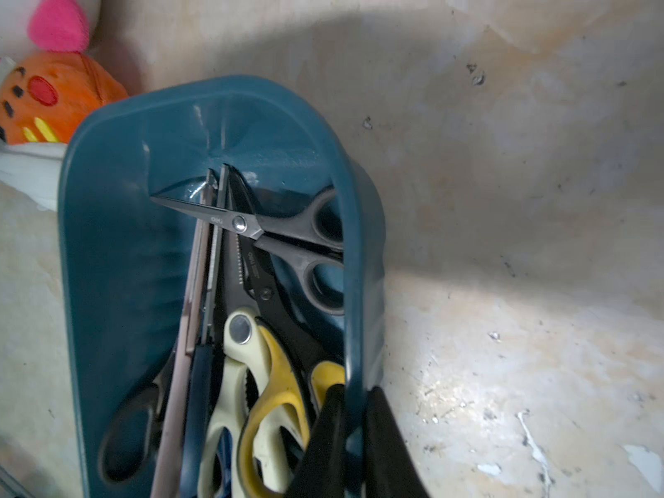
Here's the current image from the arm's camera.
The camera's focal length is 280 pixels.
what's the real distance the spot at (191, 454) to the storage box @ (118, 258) It's about 10.2 cm.
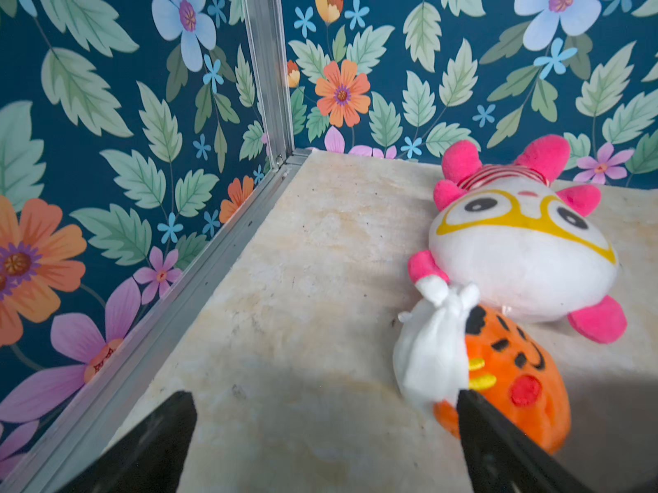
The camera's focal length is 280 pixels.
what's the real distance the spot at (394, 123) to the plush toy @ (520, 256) It's about 30.9 cm.
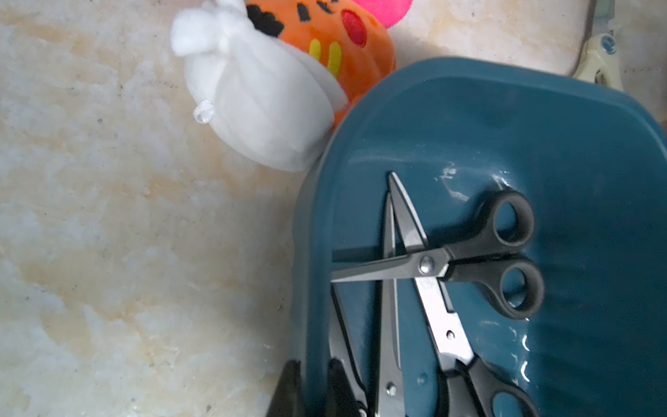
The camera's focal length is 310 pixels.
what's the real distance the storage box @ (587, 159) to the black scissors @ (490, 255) It's about 5.8 cm.
